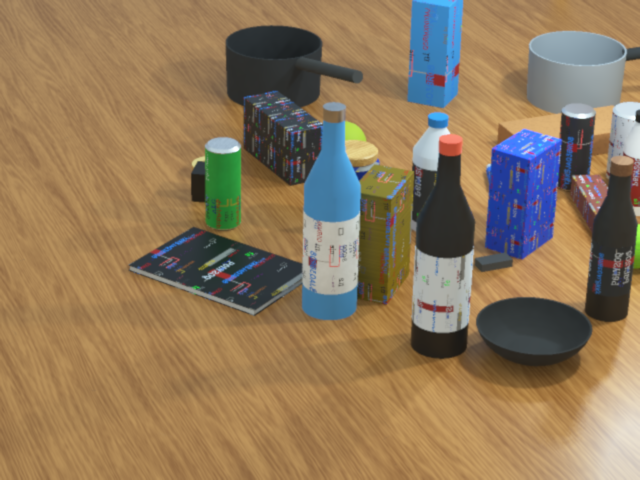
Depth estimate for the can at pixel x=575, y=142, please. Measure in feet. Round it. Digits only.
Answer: 9
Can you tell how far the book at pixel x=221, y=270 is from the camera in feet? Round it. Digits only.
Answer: 8
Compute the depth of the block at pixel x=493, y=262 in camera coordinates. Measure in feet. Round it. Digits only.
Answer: 9
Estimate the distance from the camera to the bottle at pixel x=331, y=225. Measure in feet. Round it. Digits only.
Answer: 8
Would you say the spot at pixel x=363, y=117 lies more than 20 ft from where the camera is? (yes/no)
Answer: no
